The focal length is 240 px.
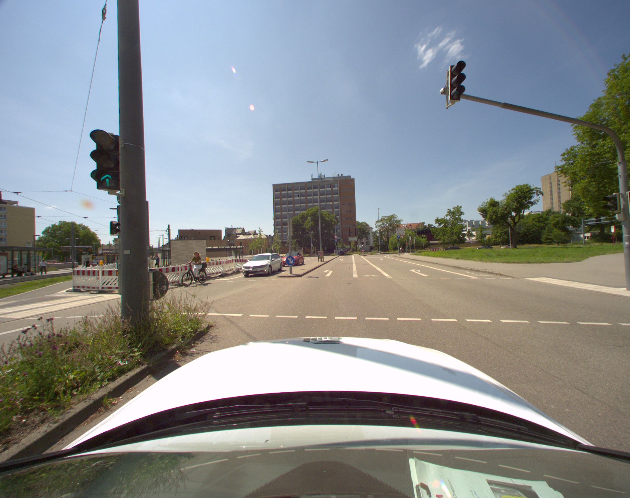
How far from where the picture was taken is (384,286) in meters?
9.75

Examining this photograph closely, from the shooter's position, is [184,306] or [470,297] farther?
[470,297]

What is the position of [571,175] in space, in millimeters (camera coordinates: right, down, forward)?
(28219, -7991, 26435)

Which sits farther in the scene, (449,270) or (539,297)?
(449,270)

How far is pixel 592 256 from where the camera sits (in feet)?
68.3

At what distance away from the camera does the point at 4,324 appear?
241 inches

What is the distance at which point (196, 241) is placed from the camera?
20.5m

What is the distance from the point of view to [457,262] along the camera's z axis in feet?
69.5

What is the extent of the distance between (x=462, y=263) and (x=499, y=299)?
14.9m

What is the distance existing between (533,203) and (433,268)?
35431mm

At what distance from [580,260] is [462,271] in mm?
10181

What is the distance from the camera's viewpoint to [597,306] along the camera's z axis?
5908 mm

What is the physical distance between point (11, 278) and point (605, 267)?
45502 mm

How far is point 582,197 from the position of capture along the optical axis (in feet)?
79.8

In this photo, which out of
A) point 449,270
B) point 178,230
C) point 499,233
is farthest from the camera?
point 499,233

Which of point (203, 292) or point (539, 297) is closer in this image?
point (539, 297)

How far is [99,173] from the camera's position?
11.1 ft

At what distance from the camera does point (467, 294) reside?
24.9ft

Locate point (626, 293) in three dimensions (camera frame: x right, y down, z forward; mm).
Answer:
(9497, 1391, 7295)

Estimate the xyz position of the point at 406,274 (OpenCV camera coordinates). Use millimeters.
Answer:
(5251, 1571, 14181)

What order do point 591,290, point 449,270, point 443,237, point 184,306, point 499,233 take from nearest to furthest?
point 184,306 < point 591,290 < point 449,270 < point 499,233 < point 443,237

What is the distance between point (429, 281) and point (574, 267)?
9.31 meters

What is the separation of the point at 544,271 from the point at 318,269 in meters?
13.5
